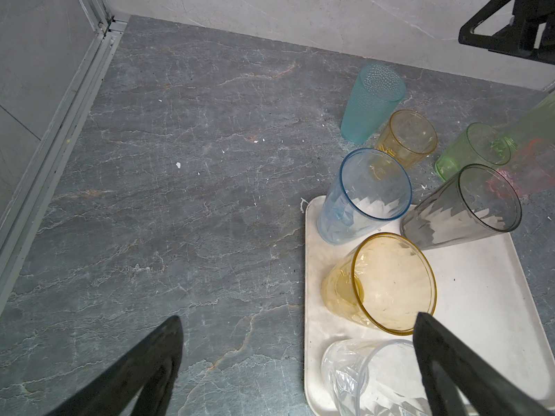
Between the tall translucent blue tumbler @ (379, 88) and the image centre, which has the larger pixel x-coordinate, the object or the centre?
the object
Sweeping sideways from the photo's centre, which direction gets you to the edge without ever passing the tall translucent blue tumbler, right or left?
left
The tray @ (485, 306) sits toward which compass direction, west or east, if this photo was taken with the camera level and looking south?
west
